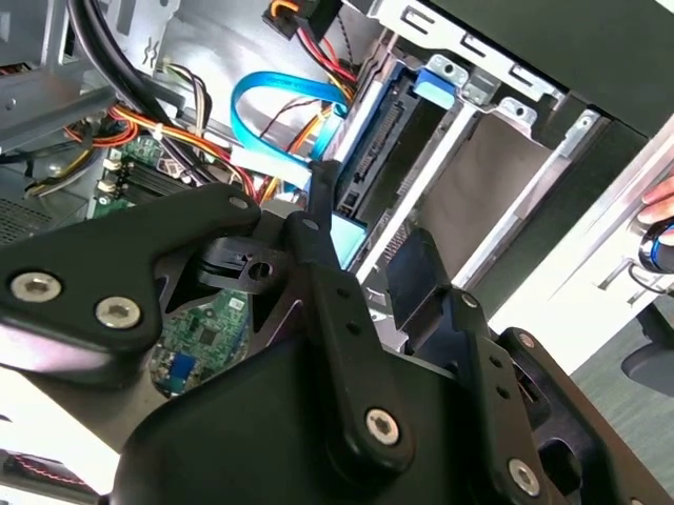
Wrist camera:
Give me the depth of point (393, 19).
14.7 centimetres.
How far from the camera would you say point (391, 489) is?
6.3 centimetres.
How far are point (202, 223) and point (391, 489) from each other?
6.6 centimetres.
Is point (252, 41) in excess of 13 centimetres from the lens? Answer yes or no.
Yes.
